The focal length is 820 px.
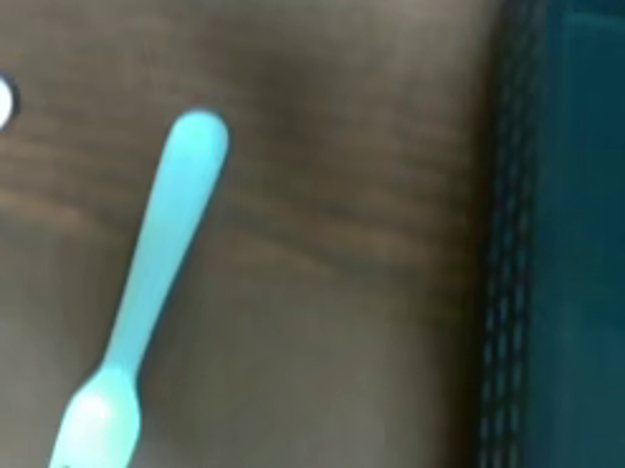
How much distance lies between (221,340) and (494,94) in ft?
0.48

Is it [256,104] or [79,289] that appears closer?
[79,289]

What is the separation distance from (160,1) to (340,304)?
5.51 inches

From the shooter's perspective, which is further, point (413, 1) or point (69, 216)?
point (413, 1)

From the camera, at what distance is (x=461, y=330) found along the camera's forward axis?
306 millimetres

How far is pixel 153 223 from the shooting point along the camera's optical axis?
297 mm

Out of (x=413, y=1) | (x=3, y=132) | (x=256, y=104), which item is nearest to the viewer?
(x=3, y=132)

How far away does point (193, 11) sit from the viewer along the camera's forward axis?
1.084ft

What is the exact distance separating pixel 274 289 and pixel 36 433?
0.10 m

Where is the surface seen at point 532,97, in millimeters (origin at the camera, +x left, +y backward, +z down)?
(-66, -261, -41)

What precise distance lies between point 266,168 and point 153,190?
0.04m

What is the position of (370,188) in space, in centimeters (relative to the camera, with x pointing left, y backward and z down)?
(-2.1, -31.8, -1.7)

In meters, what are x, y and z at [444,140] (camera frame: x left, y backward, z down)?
(-0.050, -0.330, -0.035)

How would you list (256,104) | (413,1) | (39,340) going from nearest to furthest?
(39,340) → (256,104) → (413,1)

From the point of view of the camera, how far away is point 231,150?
31.4cm

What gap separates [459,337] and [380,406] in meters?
0.04

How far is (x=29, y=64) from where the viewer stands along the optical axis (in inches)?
12.28

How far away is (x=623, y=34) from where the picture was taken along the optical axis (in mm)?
354

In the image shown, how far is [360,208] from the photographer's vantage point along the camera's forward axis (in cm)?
31.5

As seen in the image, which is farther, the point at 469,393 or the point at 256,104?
the point at 256,104

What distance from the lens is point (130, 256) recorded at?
29.4cm

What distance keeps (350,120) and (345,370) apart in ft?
0.32

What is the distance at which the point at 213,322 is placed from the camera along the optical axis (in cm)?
29.1
